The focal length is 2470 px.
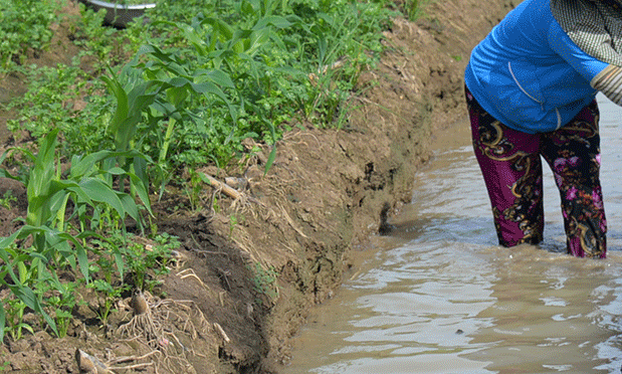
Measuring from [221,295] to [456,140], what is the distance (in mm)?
4573

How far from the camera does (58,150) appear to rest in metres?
9.40

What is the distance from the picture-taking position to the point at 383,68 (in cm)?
1178

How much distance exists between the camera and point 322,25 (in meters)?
11.1

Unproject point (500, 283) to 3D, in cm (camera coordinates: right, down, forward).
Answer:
(72, 36, 944)

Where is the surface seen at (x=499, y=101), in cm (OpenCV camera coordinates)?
(69, -32, 910)

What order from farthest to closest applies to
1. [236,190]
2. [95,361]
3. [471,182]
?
[471,182] > [236,190] > [95,361]

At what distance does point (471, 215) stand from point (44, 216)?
12.6 feet

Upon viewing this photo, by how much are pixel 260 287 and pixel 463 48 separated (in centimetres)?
511

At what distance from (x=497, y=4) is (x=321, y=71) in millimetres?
4470

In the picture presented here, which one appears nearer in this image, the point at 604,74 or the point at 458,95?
the point at 604,74

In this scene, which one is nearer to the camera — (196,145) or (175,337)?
(175,337)

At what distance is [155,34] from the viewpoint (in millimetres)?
11945

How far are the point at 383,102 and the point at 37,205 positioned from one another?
4.18 metres

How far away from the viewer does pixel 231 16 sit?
11164 millimetres

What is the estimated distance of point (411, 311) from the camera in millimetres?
9179

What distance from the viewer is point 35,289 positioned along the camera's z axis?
7.31 metres

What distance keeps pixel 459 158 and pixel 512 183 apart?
8.59ft

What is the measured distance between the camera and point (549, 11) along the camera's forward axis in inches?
334

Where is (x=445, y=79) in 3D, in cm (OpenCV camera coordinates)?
(70, -56, 1296)

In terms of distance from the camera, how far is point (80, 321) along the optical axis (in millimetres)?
7523

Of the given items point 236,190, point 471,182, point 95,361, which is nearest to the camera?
point 95,361

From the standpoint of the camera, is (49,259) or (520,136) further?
(520,136)
